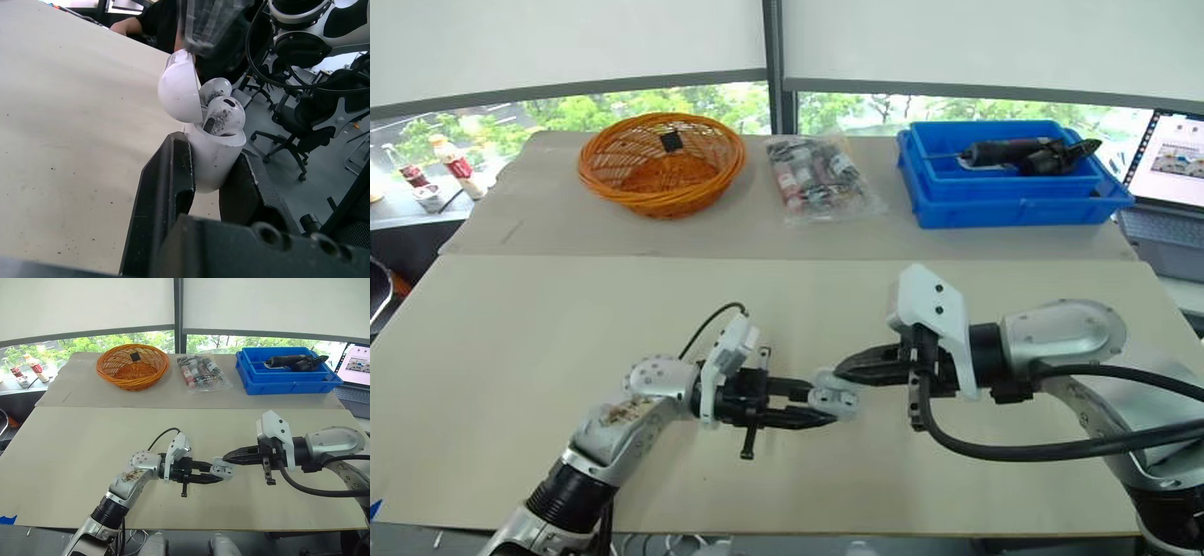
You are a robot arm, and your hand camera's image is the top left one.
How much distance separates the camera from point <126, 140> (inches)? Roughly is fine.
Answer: 9 inches.
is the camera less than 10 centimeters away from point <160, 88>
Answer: Yes.
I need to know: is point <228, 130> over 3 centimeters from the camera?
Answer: Yes.
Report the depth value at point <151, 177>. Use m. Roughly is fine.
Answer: 0.07 meters.
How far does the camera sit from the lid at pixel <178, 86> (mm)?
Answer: 71 millimeters.
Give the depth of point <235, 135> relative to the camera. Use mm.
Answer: 76 millimeters.
